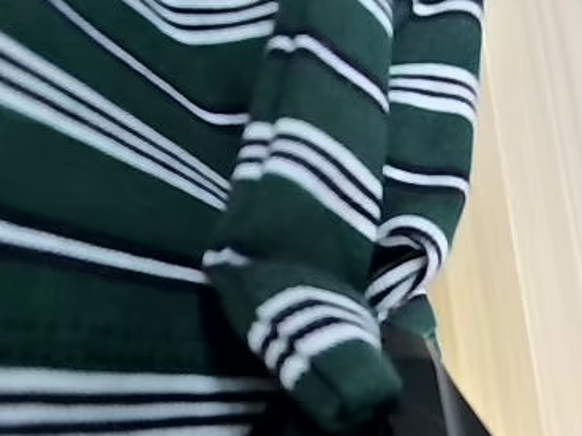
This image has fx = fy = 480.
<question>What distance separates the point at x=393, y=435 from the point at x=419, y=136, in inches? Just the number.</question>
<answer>3.3</answer>
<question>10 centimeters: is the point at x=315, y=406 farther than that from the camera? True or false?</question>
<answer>False</answer>
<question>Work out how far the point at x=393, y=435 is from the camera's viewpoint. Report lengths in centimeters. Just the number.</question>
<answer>5.6</answer>
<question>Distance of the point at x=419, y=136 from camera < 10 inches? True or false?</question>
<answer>True</answer>
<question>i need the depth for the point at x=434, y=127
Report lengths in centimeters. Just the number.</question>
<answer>12.5</answer>
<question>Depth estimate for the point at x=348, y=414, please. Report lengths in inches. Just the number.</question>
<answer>2.4</answer>
